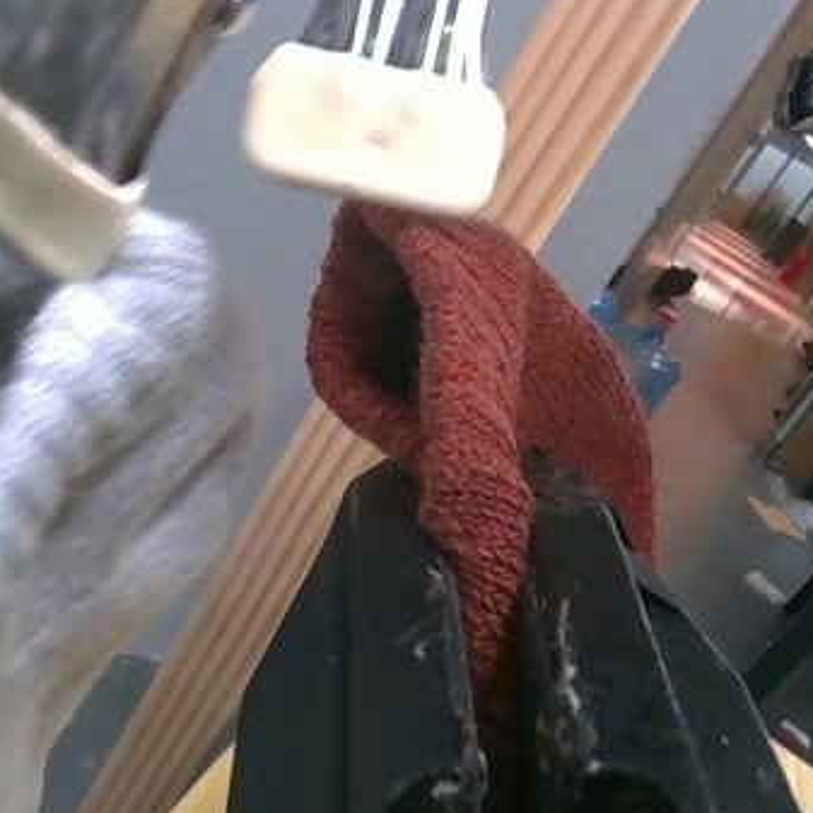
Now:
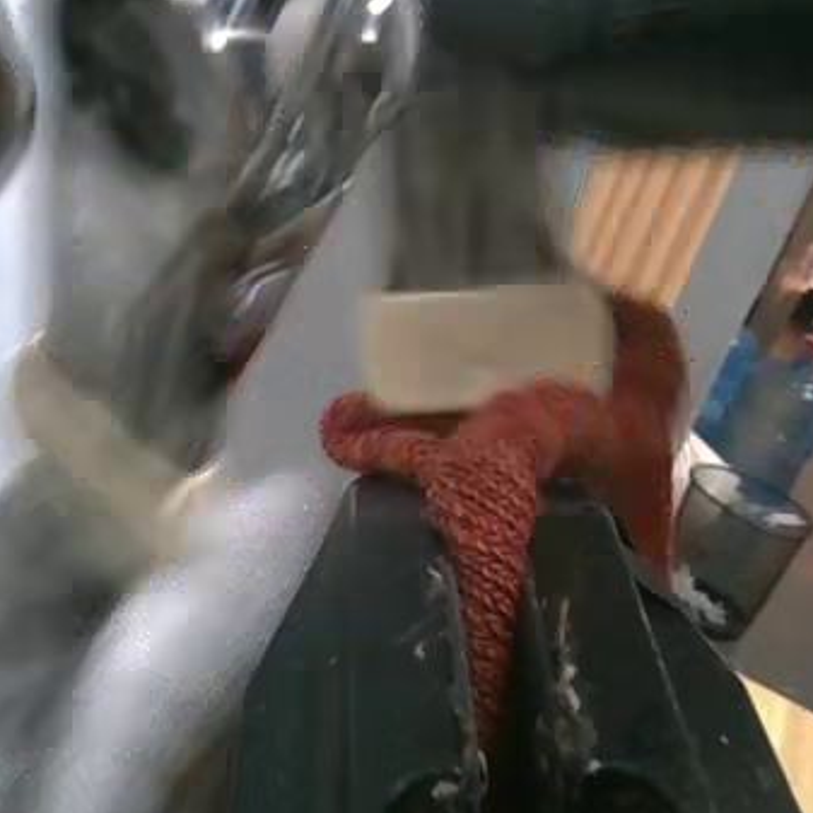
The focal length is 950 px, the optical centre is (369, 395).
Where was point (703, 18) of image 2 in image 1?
out of view
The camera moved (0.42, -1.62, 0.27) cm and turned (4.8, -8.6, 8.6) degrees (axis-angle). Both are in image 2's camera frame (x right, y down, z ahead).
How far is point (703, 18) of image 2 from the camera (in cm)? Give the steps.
Same point in image 1: out of view, so can't triangulate
Estimated depth ~ 5.8 cm
